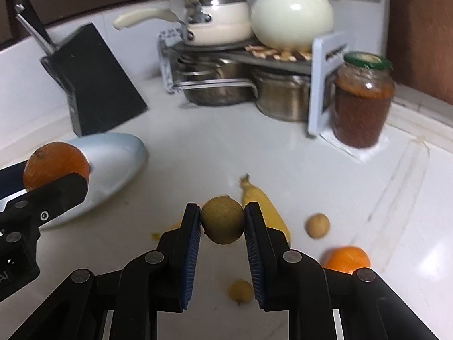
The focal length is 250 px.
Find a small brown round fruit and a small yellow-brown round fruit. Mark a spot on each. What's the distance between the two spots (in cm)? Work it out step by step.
Small brown round fruit: pixel (317, 226), depth ≈ 23.7 cm
Small yellow-brown round fruit: pixel (221, 215), depth ≈ 10.9 cm
Offset in the image plane ≈ 11.4 cm
Depth offset = 23.7 − 10.9 = 12.8 cm
Straight-line distance = √(offset in the image plane² + depth offset²) = √(11.4² + 12.8²) = 17.1 cm
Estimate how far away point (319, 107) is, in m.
0.360
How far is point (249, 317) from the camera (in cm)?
18.0
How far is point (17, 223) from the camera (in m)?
0.076
